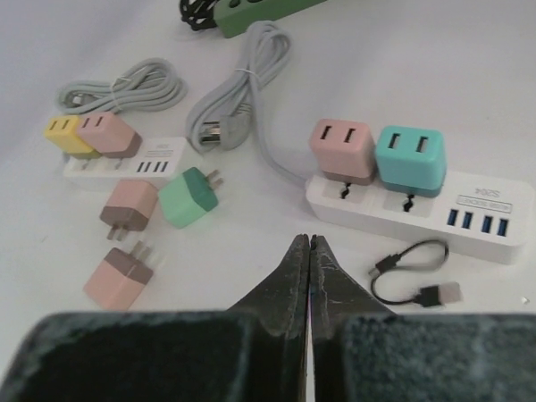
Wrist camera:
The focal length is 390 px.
How long is it, the green two-prong plug in metres? Round it. Leave out the unit.
=> 0.06
what is distance of the pink adapter at <103, 129> to the camera
Report lengths in metres. Round it. Leave out the unit.
=> 0.36
The green two-prong plug: how wide in metres? Round it. Leave out the unit.
=> 0.04
The green two-prong plug or the teal adapter at <411, 156>, which one's closer?
=> teal adapter
